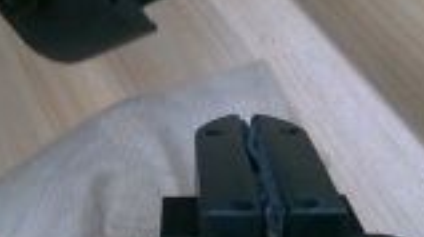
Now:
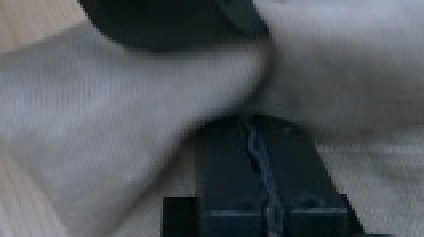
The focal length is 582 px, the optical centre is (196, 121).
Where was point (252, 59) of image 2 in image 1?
moved
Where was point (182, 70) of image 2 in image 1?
moved
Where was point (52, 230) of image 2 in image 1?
out of view
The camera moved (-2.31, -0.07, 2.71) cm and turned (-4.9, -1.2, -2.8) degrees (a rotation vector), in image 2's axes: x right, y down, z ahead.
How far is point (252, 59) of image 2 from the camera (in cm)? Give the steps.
In image 1: it moved, so can't triangulate
Estimated depth ≈ 7.8 cm
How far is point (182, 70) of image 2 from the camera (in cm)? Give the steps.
In image 1: it moved, so can't triangulate
Estimated depth ≈ 8.6 cm
